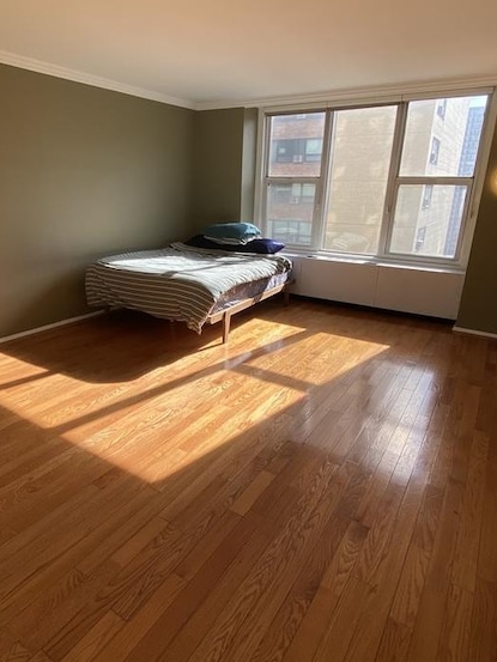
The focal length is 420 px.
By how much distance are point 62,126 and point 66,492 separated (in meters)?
3.22

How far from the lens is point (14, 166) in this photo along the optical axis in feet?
10.8

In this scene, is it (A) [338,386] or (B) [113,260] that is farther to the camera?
(B) [113,260]

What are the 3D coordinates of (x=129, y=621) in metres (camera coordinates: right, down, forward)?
(-0.38, 0.92, 1.35)

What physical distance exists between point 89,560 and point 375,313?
155 inches

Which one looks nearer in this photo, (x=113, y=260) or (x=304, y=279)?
(x=113, y=260)

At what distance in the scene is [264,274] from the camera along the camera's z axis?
13.4ft

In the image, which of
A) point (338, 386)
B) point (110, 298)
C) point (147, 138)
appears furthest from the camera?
point (147, 138)

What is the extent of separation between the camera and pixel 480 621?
1.44 m

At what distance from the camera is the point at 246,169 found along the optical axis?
200 inches

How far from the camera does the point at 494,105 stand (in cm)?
379

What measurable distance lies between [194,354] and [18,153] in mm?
2227

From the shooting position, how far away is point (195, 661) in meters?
1.26

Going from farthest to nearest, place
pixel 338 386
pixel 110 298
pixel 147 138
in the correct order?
pixel 147 138 > pixel 110 298 > pixel 338 386

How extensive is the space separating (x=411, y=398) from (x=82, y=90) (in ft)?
12.6

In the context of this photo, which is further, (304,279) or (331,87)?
(304,279)

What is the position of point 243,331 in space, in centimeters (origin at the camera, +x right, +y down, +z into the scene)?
(-6, -1, 409)

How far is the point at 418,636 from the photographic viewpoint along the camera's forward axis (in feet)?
4.53

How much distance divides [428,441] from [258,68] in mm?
3233

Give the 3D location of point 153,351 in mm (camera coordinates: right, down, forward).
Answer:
(-803, 159, 3457)

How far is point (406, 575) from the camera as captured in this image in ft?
5.22

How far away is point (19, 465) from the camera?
200 cm

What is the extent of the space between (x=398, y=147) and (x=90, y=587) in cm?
456
